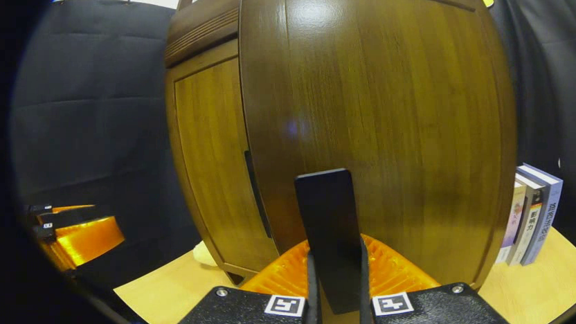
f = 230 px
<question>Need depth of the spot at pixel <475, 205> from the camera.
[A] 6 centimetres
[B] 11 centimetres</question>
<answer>[B] 11 centimetres</answer>
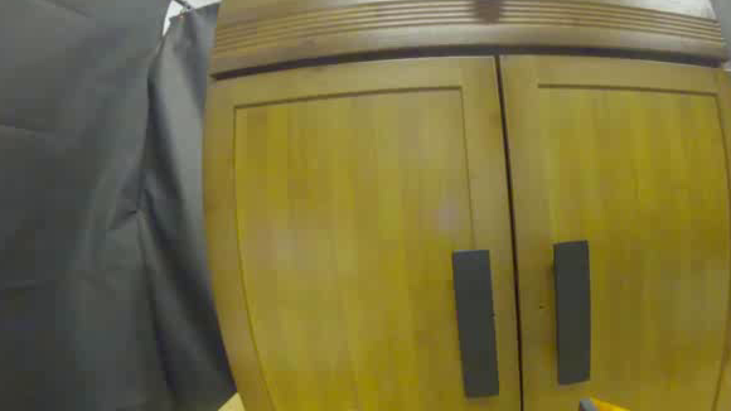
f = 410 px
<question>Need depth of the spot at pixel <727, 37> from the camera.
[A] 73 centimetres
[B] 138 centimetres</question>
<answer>[A] 73 centimetres</answer>
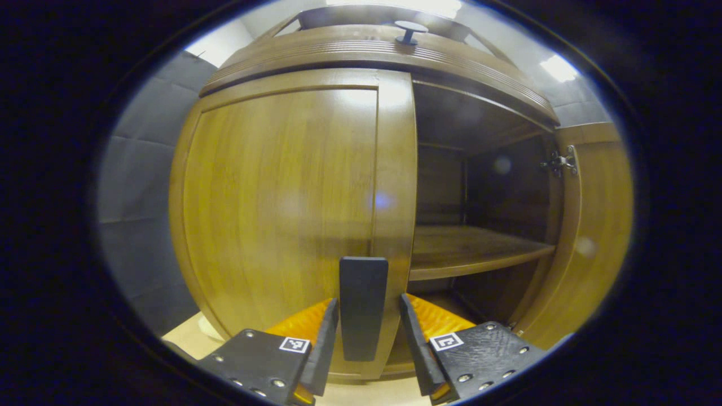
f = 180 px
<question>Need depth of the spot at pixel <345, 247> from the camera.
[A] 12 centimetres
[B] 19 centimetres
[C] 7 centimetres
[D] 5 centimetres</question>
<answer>[A] 12 centimetres</answer>
